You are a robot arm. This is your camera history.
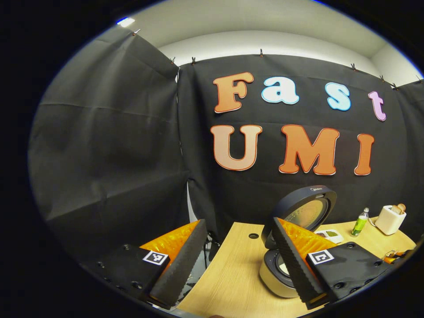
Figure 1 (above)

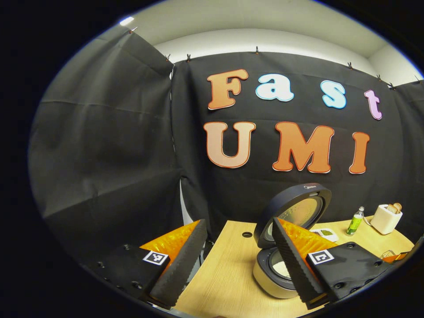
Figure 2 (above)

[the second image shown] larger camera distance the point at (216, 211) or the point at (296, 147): The point at (216, 211)
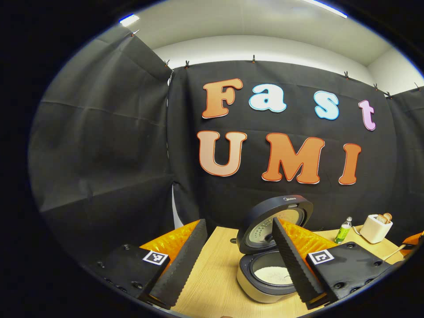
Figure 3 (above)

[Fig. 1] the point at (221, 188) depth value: 38.4 in
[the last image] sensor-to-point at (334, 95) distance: 23.4 in
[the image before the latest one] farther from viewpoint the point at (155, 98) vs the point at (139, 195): The point at (155, 98)
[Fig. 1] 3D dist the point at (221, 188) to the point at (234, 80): 33.9 in
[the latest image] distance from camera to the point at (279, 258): 13.2 in
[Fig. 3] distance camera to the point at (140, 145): 30.2 in
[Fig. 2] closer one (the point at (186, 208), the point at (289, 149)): The point at (289, 149)
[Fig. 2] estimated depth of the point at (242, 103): 31.2 in
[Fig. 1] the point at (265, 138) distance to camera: 30.3 in
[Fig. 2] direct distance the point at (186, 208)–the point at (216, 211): 9.7 in
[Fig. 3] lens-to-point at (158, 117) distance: 36.1 in
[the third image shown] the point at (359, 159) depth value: 21.3 in
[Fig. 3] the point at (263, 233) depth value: 13.4 in
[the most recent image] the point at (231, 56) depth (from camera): 33.8 in
